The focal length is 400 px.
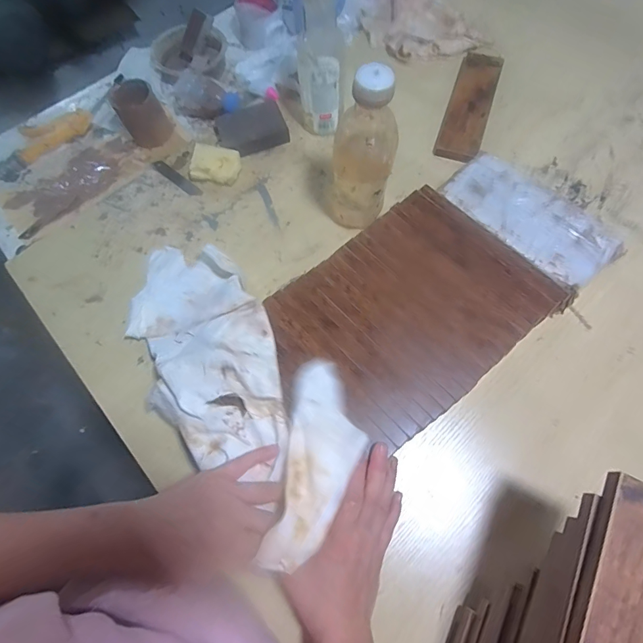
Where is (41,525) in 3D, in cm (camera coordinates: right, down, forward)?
(-21.4, 15.6, 31.0)

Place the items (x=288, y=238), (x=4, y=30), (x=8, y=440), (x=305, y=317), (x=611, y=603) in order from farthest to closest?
(x=8, y=440) → (x=4, y=30) → (x=288, y=238) → (x=305, y=317) → (x=611, y=603)

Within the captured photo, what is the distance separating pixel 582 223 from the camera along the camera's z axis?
0.475 m

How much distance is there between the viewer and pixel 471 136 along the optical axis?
598 mm

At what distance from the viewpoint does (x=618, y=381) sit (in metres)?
0.472

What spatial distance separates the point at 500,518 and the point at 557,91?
2.158 feet

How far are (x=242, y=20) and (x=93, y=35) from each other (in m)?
0.881

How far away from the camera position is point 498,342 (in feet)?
1.383

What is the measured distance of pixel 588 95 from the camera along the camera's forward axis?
643 millimetres

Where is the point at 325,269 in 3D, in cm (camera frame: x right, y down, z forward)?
(0.5, -6.0, 47.0)

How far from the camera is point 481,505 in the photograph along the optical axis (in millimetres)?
429

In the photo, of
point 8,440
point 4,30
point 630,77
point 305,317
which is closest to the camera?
point 305,317

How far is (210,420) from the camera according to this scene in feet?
1.306

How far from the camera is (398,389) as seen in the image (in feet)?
1.368

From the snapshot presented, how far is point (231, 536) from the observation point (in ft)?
1.086

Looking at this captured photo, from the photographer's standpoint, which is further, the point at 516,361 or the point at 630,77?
the point at 630,77

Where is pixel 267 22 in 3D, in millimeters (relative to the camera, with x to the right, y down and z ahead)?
(-92, -512, 689)

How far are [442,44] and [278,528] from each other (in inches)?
29.46

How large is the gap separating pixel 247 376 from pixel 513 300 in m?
0.296

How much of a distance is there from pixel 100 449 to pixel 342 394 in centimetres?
128.7

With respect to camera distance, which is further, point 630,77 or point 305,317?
point 630,77

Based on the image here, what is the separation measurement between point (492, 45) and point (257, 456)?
754 mm

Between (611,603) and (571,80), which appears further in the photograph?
(571,80)
